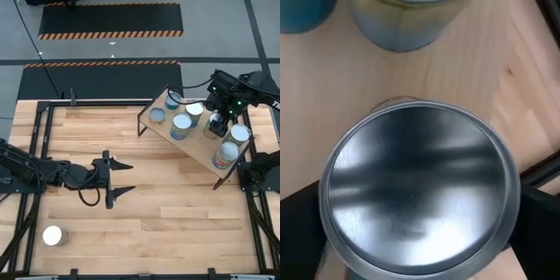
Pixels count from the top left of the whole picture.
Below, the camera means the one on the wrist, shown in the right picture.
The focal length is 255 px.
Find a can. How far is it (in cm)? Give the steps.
Pixel: (417, 191)
Edges: (319, 189), (520, 189)
Size in the image = 520 - 319 = 201 px
Physical size ≈ 6.6 cm
Depth = focal length · physical size / size in the image = 255 · 6.6 / 201 = 8.4 cm
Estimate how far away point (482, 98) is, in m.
0.175
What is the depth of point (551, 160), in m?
0.328
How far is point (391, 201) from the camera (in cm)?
8.4
